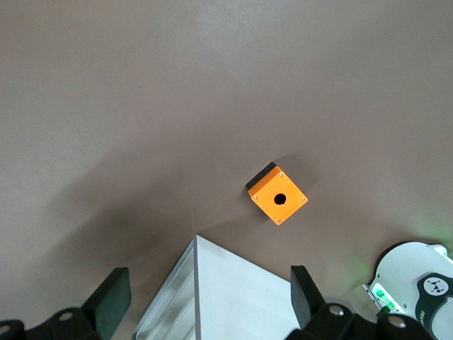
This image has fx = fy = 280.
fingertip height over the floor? 349 millimeters.
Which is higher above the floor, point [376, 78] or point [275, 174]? Point [275, 174].
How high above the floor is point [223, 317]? 202 millimeters.
